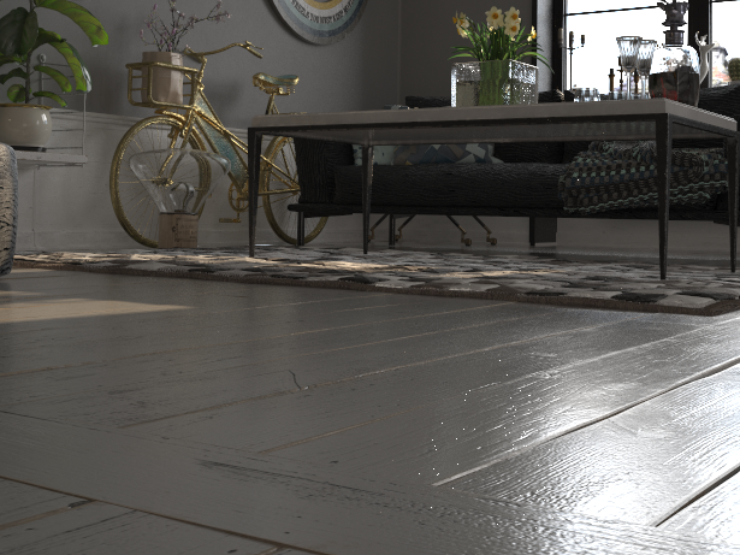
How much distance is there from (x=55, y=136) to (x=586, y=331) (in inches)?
129

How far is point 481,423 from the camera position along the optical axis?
99cm

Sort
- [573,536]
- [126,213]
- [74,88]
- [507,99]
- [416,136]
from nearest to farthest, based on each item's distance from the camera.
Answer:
[573,536], [507,99], [416,136], [74,88], [126,213]

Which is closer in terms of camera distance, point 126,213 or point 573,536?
point 573,536

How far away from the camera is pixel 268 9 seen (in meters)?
5.61

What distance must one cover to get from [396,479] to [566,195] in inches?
142

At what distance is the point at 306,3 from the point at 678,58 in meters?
2.98

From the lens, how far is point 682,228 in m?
6.05

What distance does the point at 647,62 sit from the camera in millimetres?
3231

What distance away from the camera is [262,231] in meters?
5.66

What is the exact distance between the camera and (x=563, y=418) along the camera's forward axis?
102 cm

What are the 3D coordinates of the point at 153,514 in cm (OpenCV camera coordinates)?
(-14, 15, 69)

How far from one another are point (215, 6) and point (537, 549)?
16.2ft

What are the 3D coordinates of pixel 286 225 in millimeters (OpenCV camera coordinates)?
(-456, -286, 5850)

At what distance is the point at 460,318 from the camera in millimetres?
1949

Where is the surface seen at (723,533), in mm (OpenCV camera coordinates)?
(216, 155, 671)

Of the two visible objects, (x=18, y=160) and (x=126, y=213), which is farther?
(x=126, y=213)

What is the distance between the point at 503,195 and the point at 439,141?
57 centimetres

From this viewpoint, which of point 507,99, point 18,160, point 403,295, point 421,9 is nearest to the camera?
point 403,295

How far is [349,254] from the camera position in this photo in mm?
4189

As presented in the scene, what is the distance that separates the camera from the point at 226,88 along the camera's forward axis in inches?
211

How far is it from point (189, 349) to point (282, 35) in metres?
4.49

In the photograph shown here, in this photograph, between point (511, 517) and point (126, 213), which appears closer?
point (511, 517)
